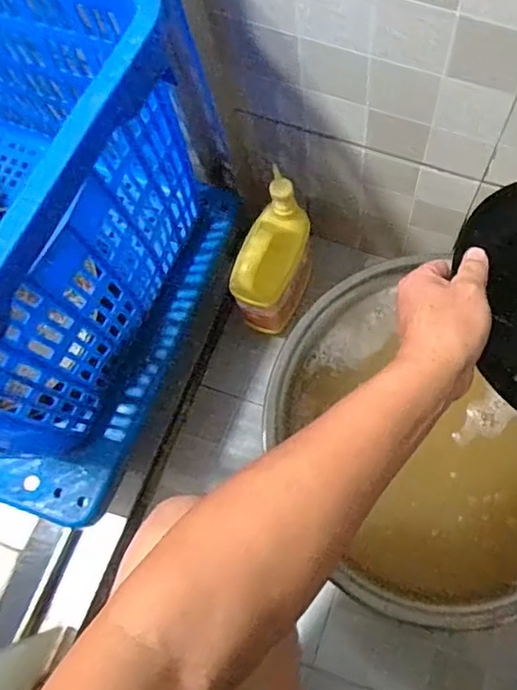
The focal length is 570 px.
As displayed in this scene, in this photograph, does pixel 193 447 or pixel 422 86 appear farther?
pixel 193 447

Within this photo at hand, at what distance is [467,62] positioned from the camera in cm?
49.2

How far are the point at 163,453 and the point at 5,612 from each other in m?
0.272

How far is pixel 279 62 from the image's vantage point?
2.024ft

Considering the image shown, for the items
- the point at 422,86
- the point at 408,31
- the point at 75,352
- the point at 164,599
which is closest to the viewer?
the point at 164,599

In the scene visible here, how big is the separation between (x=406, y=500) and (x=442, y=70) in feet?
1.653

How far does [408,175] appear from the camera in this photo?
0.688m

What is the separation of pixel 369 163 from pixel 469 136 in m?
0.153

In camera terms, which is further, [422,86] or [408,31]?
[422,86]

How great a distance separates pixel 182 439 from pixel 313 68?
55.6 centimetres

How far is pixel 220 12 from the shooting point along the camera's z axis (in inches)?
23.25

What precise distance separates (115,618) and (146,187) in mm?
415

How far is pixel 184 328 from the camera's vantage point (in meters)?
0.770

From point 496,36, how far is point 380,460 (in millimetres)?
375

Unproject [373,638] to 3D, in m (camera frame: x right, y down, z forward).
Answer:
(0.162, 0.395, 0.795)

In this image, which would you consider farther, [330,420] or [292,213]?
[292,213]

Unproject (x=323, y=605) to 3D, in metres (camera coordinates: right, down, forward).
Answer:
(0.096, 0.351, 0.806)

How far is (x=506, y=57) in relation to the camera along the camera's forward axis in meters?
0.466

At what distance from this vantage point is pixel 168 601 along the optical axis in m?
0.314

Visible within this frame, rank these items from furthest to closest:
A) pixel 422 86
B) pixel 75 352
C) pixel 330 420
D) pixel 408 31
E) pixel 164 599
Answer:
pixel 75 352 > pixel 422 86 > pixel 408 31 > pixel 330 420 > pixel 164 599

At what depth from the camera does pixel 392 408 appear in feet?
1.233

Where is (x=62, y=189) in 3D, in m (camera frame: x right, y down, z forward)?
(-0.141, -0.117, 0.451)

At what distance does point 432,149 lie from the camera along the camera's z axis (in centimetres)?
62.2
